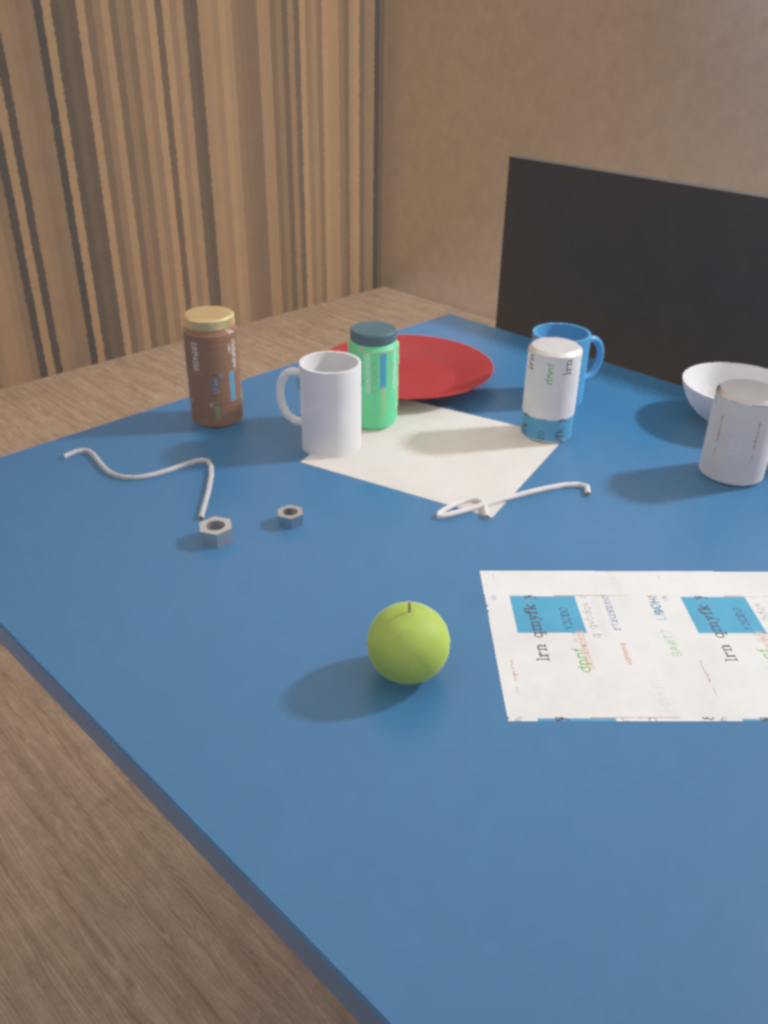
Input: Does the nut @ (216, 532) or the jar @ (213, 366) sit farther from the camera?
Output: The jar.
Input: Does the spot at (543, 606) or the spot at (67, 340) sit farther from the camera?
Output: The spot at (67, 340).
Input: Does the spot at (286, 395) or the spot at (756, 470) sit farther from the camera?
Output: The spot at (286, 395).
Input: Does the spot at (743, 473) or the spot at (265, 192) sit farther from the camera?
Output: The spot at (265, 192).
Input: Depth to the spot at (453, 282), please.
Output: About 4.356 metres.
